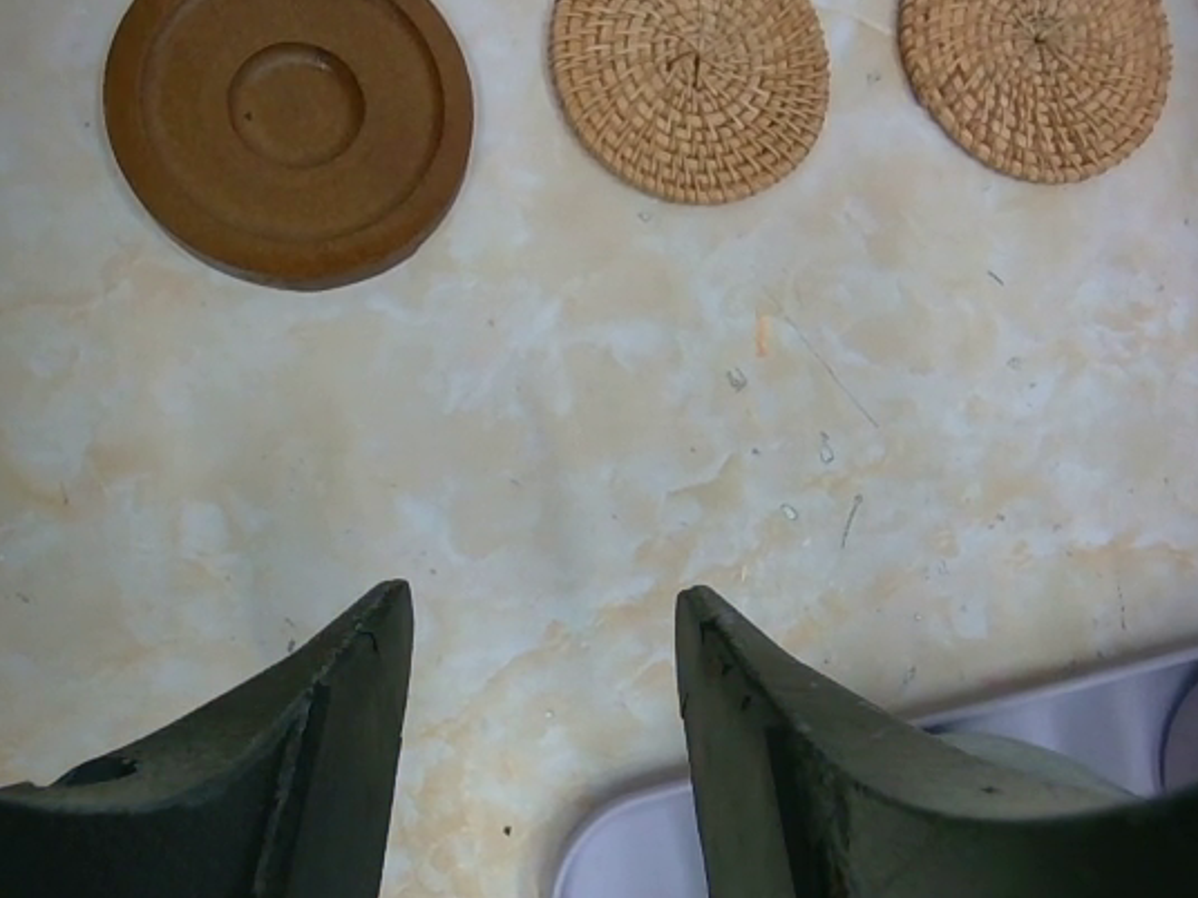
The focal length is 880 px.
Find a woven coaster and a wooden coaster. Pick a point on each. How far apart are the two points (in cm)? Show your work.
Woven coaster: at (689, 65), depth ≈ 28.9 cm
Wooden coaster: at (291, 99), depth ≈ 26.9 cm
Difference across the image ≈ 12.8 cm
Depth difference = 28.9 - 26.9 = 2.0 cm
Straight-line distance = √(difference across the image² + depth difference²) = √(12.8² + 2.0²) = 13.0 cm
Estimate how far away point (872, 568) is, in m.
0.291
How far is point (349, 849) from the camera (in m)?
0.105
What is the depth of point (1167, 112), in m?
0.322
